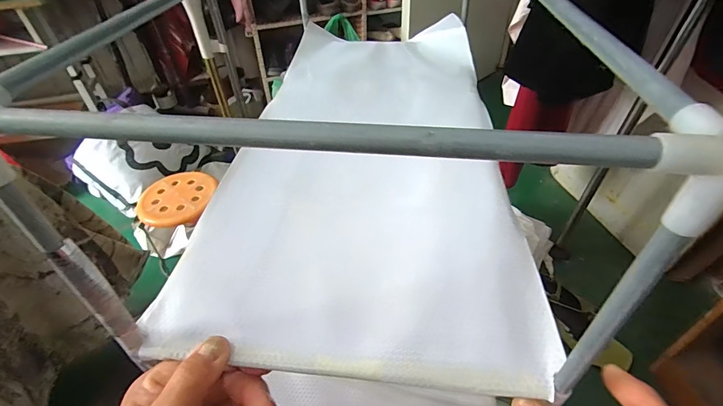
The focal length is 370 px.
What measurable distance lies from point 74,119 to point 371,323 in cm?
20.1

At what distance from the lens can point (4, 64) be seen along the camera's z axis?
1.461 meters

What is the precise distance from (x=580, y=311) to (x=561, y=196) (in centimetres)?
66.2

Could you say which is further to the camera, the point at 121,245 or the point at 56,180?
the point at 56,180

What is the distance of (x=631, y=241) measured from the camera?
1.171m

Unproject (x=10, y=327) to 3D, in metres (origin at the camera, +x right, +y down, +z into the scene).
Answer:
(-0.632, 0.225, 0.679)

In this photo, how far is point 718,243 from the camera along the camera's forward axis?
1016mm

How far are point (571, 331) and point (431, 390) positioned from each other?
0.911 m

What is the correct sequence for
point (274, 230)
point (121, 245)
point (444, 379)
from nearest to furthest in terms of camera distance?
point (444, 379) < point (274, 230) < point (121, 245)

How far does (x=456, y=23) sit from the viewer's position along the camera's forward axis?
600 mm

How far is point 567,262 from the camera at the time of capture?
4.075ft

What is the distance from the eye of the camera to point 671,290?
3.630 ft

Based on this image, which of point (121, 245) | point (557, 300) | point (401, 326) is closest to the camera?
point (401, 326)

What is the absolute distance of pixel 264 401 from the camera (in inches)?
9.06

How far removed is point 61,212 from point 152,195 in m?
0.325

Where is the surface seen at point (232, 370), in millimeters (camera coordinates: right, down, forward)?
(-86, 113, 252)

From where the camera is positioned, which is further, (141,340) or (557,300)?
(557,300)

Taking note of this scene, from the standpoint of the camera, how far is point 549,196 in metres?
1.520

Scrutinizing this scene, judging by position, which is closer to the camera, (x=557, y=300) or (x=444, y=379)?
(x=444, y=379)

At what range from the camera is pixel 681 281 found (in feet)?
3.613

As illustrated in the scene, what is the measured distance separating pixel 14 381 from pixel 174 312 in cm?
61.5

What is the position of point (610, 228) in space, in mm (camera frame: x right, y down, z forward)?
(834, 87, 1232)

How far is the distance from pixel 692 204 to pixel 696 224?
5.7 cm
